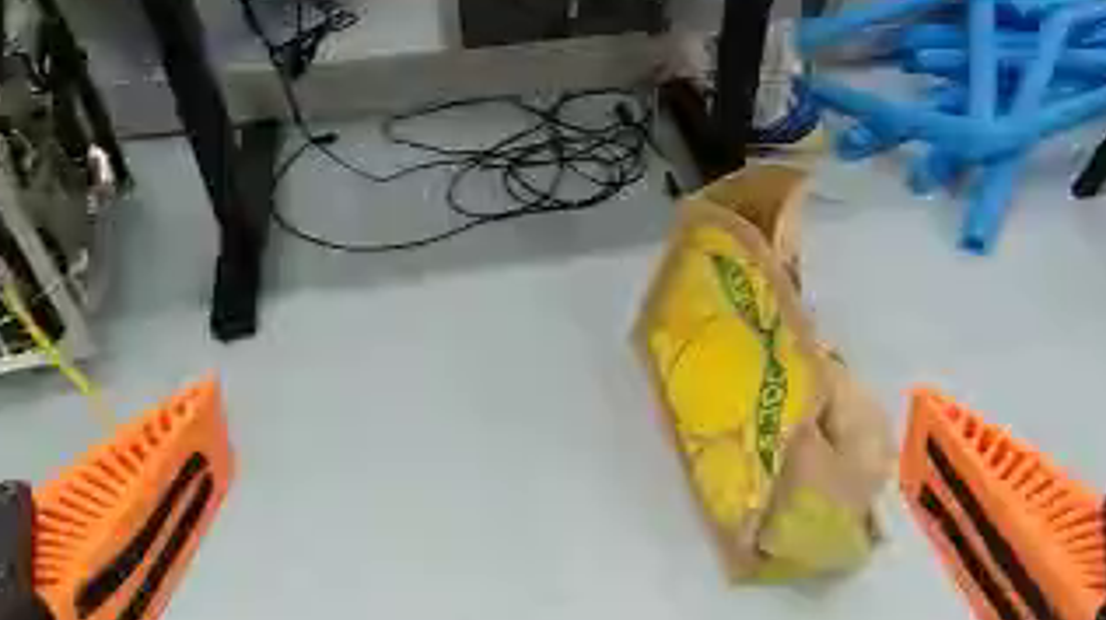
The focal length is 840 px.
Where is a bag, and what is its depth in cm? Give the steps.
Position in the image: (782, 443)
Edge pixels: (699, 193), (822, 573)
Size in the image = sqrt((822 - 699)^2 + (573 - 193)^2) = 399 px
Real size: about 48.0 cm
Depth = focal length * real size / size in the image = 840 * 48.0 / 399 = 101.1 cm
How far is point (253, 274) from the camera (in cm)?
138.4
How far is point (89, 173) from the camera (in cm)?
140.5
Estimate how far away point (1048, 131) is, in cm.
151.6
